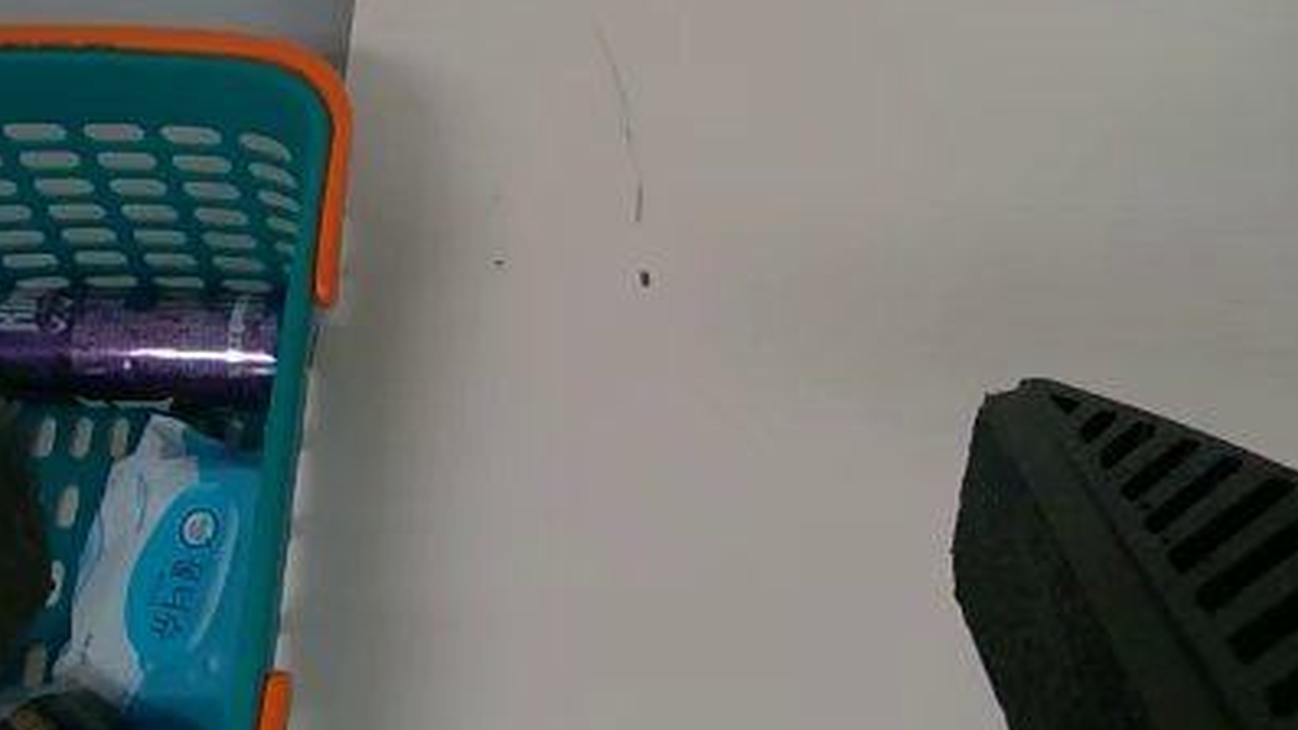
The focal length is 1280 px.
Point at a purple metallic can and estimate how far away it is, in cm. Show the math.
Location: (122, 343)
Edges: (119, 294), (119, 402)
Span in the image = 402 - 294 = 108 px
True span ≈ 5.0 cm
Depth = focal length · true span / span in the image = 1280 · 5.0 / 108 = 59.3 cm
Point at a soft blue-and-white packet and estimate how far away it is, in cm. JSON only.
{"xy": [171, 571], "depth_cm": 54.8}
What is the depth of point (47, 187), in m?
0.57
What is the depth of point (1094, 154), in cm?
53.3
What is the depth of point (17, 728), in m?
0.48
